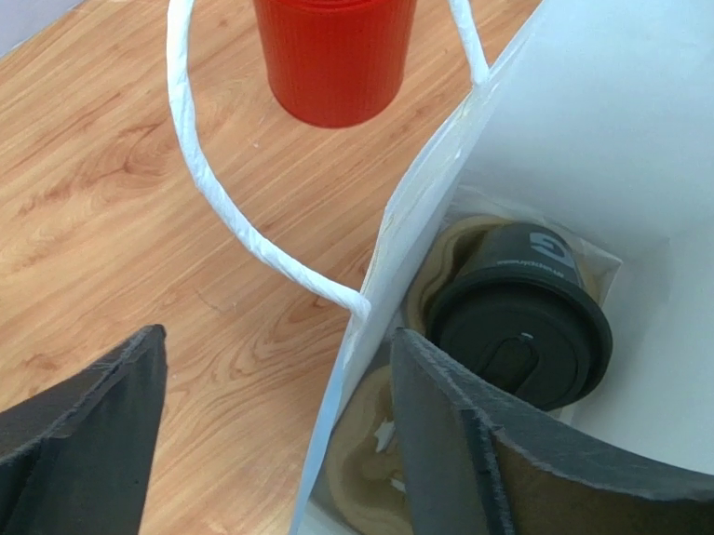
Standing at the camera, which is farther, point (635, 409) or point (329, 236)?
point (329, 236)

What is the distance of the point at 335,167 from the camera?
0.454 meters

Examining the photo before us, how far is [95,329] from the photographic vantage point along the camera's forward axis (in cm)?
41.6

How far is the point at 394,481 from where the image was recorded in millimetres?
375

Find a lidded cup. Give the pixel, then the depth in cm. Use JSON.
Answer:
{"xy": [519, 327], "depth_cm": 30.9}

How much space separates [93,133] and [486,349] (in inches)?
13.32

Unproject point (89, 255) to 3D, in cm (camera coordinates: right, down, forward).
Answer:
(-20.0, -0.9, 42.9)

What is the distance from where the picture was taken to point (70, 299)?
1.380 ft

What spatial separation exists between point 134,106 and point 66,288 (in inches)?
6.06

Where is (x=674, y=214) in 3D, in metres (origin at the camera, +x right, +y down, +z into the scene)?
(0.151, -0.025, 0.311)

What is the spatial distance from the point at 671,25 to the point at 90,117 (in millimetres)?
401

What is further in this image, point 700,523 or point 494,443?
point 494,443

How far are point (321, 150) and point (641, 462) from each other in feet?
1.318

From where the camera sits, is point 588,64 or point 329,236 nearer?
point 588,64

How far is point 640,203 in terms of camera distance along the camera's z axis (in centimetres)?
31.7

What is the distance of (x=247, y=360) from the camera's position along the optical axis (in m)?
0.415

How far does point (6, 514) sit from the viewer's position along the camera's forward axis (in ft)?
0.194

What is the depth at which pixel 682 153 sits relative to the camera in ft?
0.877
